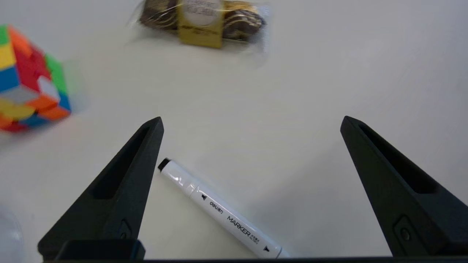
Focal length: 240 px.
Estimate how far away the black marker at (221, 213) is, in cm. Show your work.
Actual span: about 1.4 cm
Edge pixels: (216, 220), (228, 206)
Apparent span = sqrt((228 - 216)^2 + (220 - 206)^2) = 18 px
Distance from the camera = focal length * actual span / apparent span = 240 * 1.4 / 18 = 18.7 cm
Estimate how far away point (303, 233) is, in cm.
18.6
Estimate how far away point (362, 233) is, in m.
0.184
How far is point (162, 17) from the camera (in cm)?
21.5
